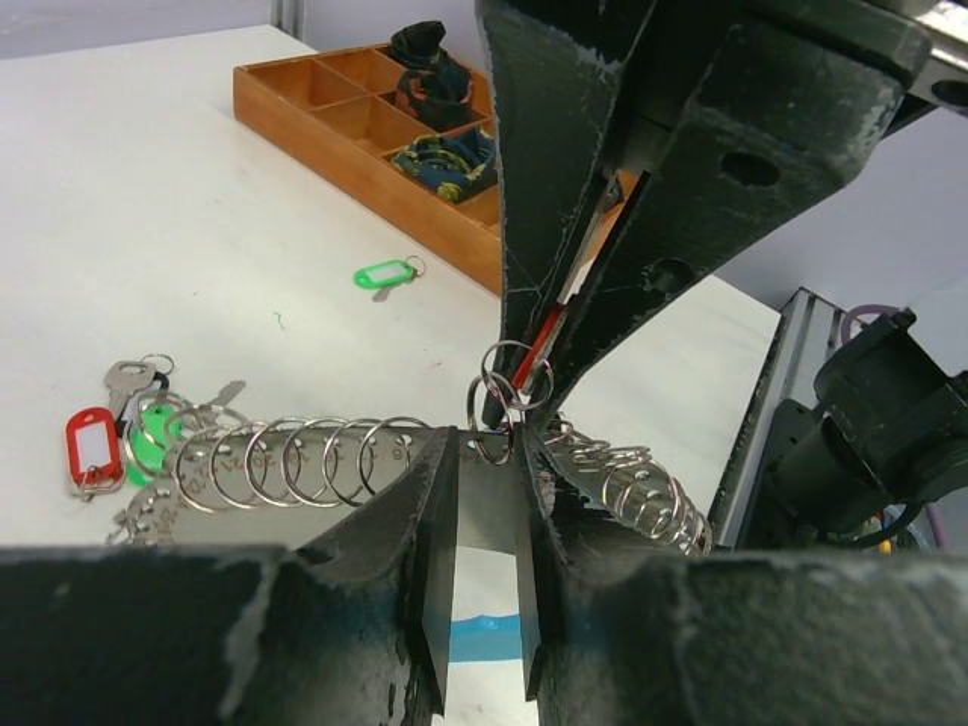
[request] Suppose a gust pushed the green tag near 390,273 leftward in the camera's view. Would that bring it nearer to the red-tagged key near 93,442 side to side?
[reply] yes
[request] Would shifting the green tag near 390,273 to the left, in the camera's view, reduce its clearance from the red-tagged key near 93,442?
[reply] yes
